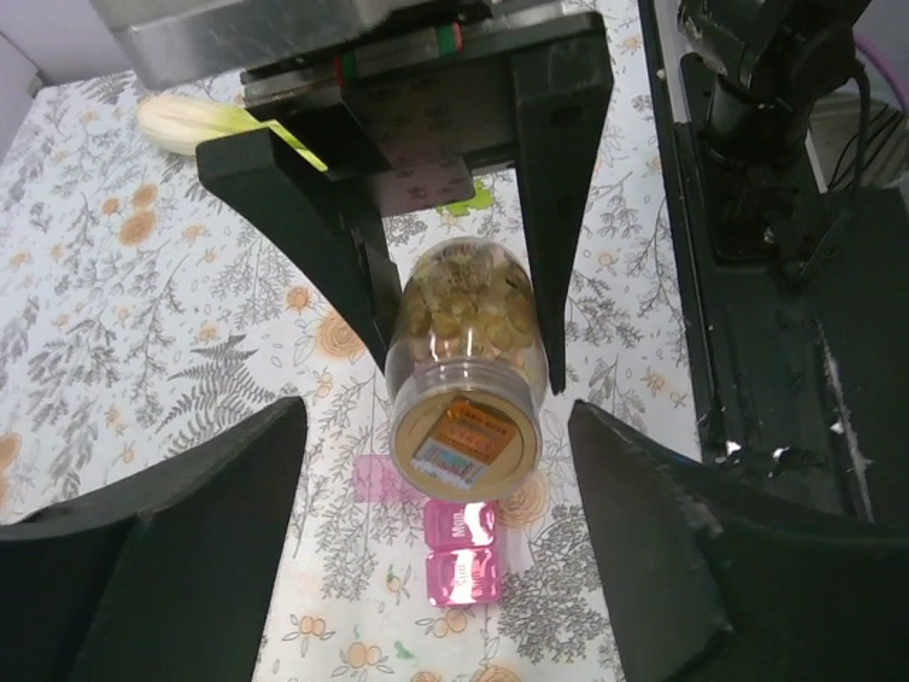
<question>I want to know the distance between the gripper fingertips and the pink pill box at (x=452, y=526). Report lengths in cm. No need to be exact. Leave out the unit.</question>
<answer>18</answer>
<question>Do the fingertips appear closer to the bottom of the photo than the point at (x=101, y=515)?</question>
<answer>no</answer>
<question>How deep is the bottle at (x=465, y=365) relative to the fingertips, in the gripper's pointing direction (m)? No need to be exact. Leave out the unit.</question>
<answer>0.01</answer>
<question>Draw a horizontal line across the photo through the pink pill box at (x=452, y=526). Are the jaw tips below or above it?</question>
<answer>above</answer>
